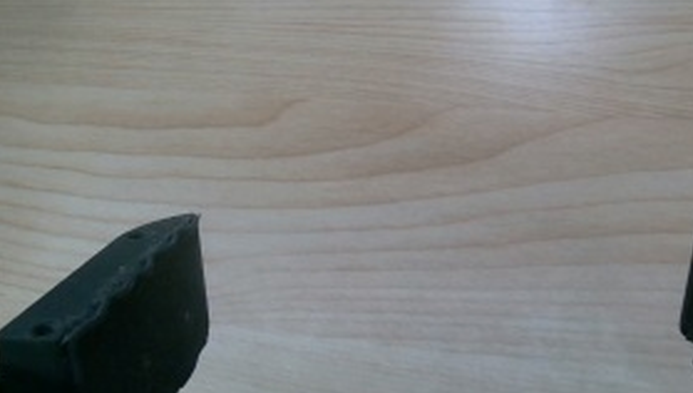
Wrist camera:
Is it pixel (565, 371) or pixel (249, 50) that's farther from the camera?
Answer: Pixel (249, 50).
Guess how far pixel (142, 386) is from the lens. No need to be exact.
Answer: 73mm.
Let me know the depth of pixel (83, 220). No need to be exact.
Answer: 187mm.
How far away does pixel (460, 322) sit from the point where this was shot? No need to be exact.
Answer: 147mm.
